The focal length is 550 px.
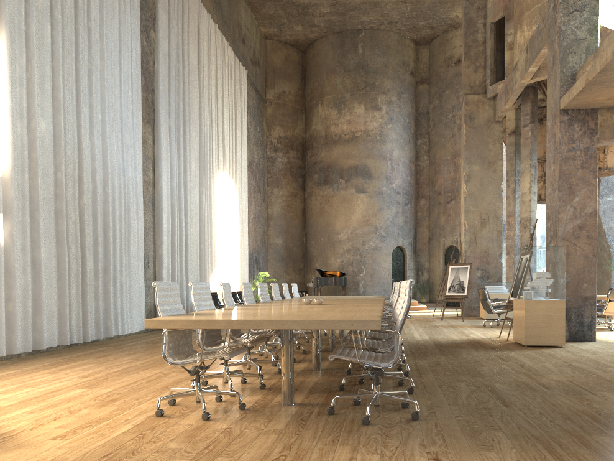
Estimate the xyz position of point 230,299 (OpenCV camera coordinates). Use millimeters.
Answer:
(-854, 765, 6025)

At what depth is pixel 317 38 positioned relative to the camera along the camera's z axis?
24.8 m

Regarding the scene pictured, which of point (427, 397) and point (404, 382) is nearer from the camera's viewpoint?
point (427, 397)

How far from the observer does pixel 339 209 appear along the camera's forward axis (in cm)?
2349

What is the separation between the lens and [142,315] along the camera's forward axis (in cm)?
1109

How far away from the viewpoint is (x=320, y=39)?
2475 cm

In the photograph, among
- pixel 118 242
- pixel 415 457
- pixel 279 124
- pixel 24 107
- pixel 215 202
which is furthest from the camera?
pixel 279 124

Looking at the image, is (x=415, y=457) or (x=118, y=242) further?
(x=118, y=242)

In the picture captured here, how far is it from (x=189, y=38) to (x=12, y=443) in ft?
42.9

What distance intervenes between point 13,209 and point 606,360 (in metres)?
7.97

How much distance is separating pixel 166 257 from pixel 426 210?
49.3 ft

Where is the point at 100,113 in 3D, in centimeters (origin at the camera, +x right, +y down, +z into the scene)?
(-365, -204, 999)

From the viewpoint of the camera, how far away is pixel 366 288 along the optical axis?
22892mm

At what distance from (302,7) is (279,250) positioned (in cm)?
955

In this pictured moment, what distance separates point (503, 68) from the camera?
58.5 ft

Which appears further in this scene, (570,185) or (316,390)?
(570,185)

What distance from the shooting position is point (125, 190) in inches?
418

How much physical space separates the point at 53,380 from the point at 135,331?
5.16 m

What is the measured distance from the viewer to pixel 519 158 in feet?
56.7

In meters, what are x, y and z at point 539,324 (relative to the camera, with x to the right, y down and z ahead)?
(3.55, 1.43, 8.26)

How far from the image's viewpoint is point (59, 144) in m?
8.58

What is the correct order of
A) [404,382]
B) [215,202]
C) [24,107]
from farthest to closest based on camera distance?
1. [215,202]
2. [24,107]
3. [404,382]

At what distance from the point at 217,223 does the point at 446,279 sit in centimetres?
676
